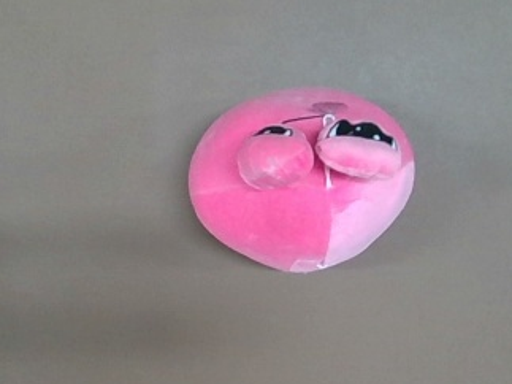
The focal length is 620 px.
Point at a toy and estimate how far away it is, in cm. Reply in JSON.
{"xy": [300, 173], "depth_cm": 42.1}
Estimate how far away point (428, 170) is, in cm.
58.6
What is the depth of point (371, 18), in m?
0.563
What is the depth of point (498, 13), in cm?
55.7
